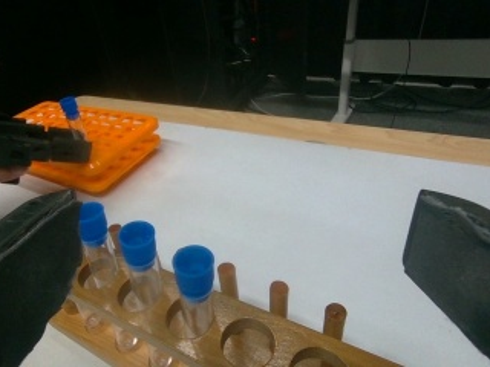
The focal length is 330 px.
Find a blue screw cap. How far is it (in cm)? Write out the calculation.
Pixel: (94, 228)
Opposite edges: (94, 202), (94, 245)
Span in the image = 245 - 202 = 43 px
Real span ≈ 2.1 cm
Depth = focal length × real span / span in the image = 330 × 2.1 / 43 = 16.1 cm
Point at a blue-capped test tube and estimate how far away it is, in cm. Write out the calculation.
Pixel: (193, 259)
Opposite edges: (179, 291), (212, 291)
Span in the image = 212 - 179 = 33 px
Real span ≈ 1.3 cm
Depth = focal length × real span / span in the image = 330 × 1.3 / 33 = 13.0 cm
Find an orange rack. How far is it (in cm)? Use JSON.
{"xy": [123, 138], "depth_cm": 39.8}
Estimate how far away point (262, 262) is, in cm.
28.0
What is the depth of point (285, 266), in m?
0.273
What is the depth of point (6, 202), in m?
0.408
